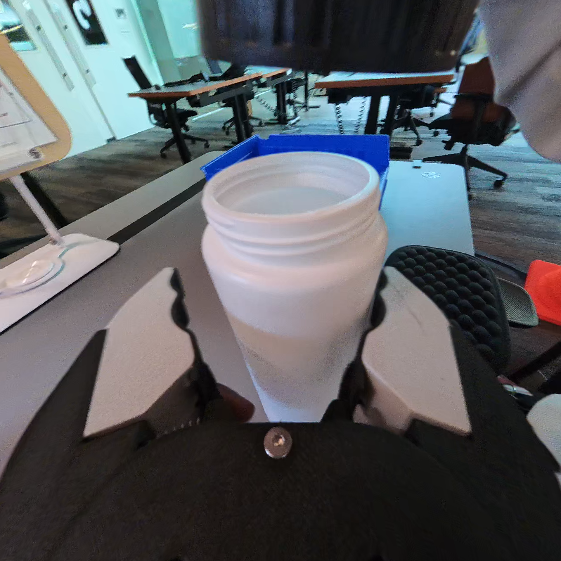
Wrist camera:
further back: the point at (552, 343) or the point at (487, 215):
point at (487, 215)
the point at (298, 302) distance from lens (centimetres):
7
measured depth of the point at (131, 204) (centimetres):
56
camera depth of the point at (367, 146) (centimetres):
46
